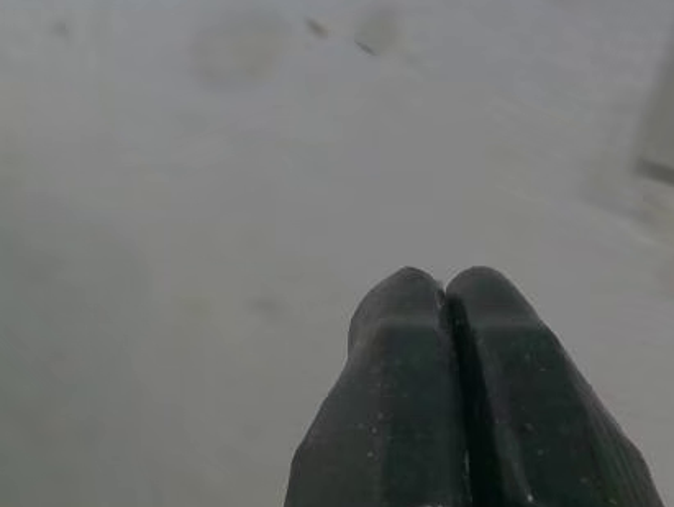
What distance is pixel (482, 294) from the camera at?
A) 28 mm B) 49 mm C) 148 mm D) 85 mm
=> D
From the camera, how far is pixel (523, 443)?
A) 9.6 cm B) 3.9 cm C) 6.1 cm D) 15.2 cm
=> C
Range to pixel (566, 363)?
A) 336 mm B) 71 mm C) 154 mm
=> B
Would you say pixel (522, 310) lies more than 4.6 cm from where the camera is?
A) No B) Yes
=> B
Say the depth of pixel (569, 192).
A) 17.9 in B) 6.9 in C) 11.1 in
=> C
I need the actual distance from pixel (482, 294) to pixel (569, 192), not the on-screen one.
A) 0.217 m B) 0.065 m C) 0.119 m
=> A
